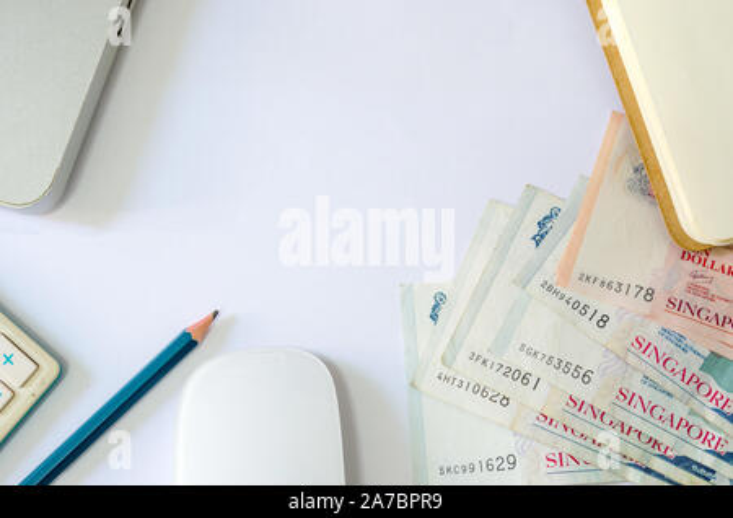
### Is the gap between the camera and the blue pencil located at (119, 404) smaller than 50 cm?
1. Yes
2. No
1.

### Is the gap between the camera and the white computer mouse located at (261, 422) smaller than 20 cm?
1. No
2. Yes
1.

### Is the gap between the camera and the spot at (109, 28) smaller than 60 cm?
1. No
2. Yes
2.

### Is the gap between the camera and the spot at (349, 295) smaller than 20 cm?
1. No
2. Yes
1.

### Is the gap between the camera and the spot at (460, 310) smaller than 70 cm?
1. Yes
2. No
1.

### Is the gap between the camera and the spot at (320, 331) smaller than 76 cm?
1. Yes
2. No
1.

